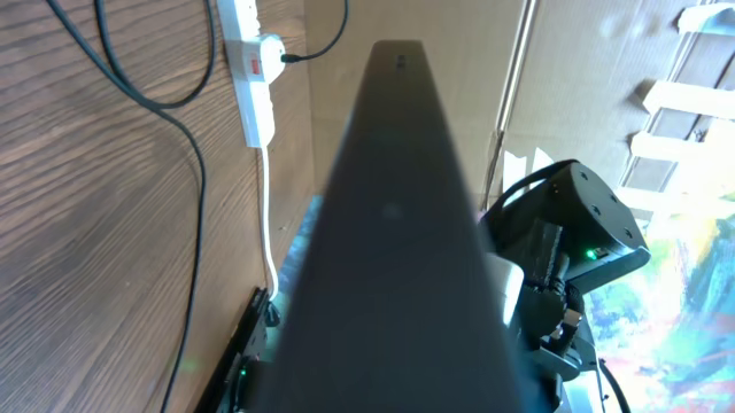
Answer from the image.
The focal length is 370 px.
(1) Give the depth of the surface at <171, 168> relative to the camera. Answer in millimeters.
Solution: 361 millimeters
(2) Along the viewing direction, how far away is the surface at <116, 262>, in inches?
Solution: 11.8 inches
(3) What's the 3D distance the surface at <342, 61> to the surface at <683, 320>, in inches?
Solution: 48.8 inches
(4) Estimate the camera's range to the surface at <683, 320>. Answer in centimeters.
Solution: 111.2 centimeters
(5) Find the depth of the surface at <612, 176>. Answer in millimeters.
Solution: 879 millimeters
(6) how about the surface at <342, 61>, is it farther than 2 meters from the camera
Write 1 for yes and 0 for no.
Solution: 0
